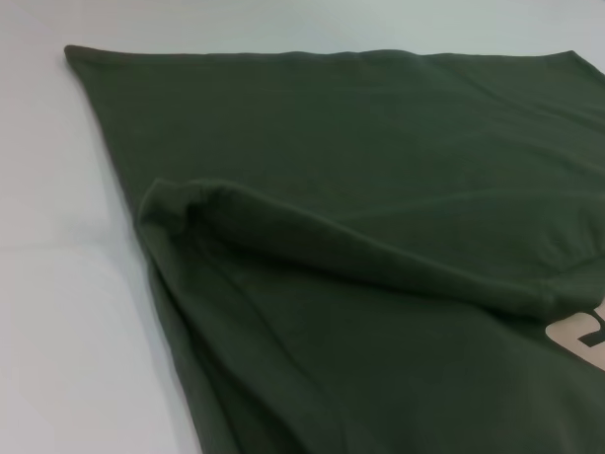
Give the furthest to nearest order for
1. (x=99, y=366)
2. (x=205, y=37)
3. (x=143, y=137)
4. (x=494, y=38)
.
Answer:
(x=494, y=38)
(x=205, y=37)
(x=143, y=137)
(x=99, y=366)

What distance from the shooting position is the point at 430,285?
29.4 centimetres

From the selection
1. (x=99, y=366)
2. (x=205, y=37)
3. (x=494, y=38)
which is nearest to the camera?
(x=99, y=366)

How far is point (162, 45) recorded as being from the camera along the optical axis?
500mm

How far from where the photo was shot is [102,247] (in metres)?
0.285

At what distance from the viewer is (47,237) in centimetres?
28.3

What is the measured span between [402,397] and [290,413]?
46 mm

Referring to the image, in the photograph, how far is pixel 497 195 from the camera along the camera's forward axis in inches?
15.14

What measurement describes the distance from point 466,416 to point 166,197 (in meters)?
0.155

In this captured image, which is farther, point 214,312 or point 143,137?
point 143,137

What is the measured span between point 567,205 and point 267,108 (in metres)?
0.214

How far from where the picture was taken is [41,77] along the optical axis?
416 millimetres

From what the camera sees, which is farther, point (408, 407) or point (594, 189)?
point (594, 189)

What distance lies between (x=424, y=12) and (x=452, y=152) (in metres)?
0.362

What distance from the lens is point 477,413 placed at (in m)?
0.239

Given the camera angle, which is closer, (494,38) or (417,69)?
(417,69)

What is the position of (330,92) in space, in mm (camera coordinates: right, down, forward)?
(22, -107, 479)

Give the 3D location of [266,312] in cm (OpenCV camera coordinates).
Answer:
(-1.6, 3.8, 26.3)

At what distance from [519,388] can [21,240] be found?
0.755 ft

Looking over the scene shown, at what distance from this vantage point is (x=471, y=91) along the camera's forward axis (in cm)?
52.9

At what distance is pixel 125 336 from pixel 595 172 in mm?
356

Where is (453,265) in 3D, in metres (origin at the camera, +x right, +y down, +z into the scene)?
(0.079, 0.020, 0.316)

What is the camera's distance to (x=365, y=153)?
1.322 feet
